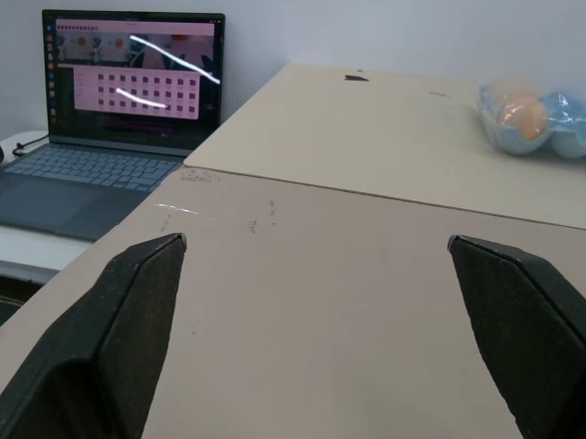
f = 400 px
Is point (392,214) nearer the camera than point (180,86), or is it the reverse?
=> Between point (180,86) and point (392,214), the nearer to the camera turns out to be point (392,214).
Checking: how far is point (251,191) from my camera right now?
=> The distance from the camera to point (251,191) is 303 mm.
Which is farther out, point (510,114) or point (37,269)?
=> When point (510,114) and point (37,269) are compared by camera distance, the farther is point (37,269).
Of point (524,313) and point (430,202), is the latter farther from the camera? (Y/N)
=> Y.
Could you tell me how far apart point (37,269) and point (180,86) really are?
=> The estimated distance from point (180,86) to point (37,269) is 377 mm.
